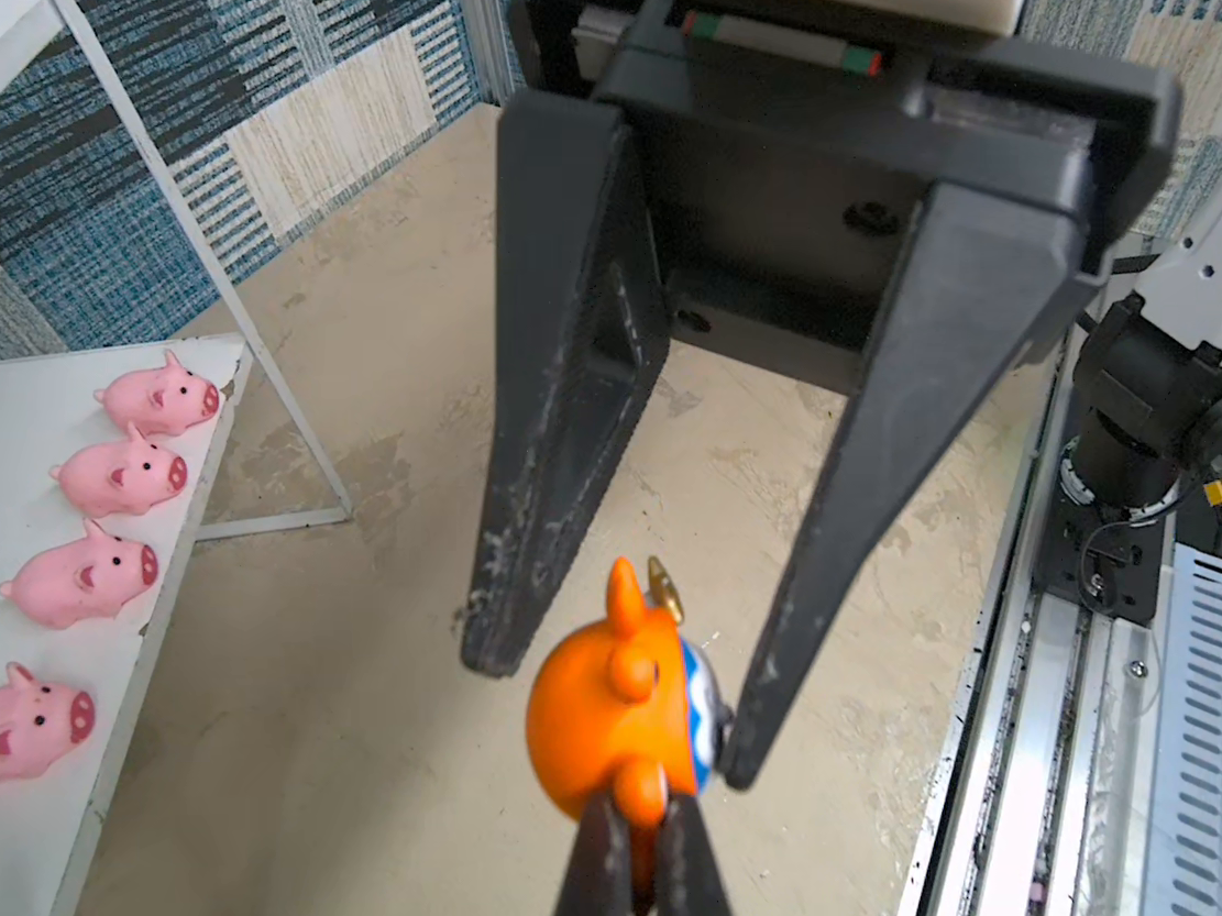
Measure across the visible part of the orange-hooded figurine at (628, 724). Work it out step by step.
Actual size: about 2.6 cm
Opposite edges: (536, 680), (711, 764)
Size in pixels = sqrt((711 - 536)^2 + (764 - 680)^2) = 194 px
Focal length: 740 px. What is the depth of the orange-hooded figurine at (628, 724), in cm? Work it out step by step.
Distance from the camera = focal length * actual size / size in pixels = 740 * 2.6 / 194 = 9.9 cm
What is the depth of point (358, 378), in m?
0.633
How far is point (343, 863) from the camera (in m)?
0.397
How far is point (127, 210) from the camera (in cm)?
64.6
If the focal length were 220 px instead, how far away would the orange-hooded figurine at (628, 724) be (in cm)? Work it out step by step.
Distance from the camera = focal length * actual size / size in pixels = 220 * 2.6 / 194 = 2.9 cm
